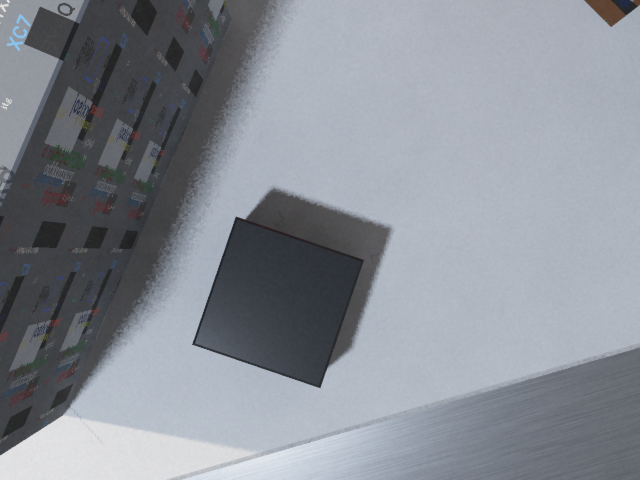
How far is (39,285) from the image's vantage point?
0.988 ft

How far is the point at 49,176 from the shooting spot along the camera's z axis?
26.5 cm

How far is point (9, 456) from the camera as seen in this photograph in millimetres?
429

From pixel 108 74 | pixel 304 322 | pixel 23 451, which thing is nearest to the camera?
pixel 108 74

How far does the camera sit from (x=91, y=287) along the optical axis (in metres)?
0.376

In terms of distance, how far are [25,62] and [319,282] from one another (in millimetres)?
168

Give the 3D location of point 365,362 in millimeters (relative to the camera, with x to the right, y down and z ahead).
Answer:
(17, 45, 430)

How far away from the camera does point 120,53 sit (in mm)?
282

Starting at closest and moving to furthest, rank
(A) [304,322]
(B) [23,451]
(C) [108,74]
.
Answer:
(C) [108,74] → (A) [304,322] → (B) [23,451]

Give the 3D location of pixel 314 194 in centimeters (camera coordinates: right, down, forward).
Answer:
(-0.2, -1.7, 43.0)

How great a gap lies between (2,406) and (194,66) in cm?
13.5

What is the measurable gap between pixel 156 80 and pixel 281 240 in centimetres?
7.4

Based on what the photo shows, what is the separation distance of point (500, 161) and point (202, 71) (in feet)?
0.375

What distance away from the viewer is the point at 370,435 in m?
1.068

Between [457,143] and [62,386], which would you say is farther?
[457,143]

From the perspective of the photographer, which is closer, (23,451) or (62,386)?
(62,386)

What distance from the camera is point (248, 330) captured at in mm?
385

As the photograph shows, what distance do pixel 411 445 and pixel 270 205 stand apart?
0.677m

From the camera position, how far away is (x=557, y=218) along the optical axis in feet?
1.411

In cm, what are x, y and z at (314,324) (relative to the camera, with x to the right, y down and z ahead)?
(-0.2, 2.8, 38.5)

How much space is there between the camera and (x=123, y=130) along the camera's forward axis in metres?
0.323

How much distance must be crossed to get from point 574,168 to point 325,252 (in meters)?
0.107
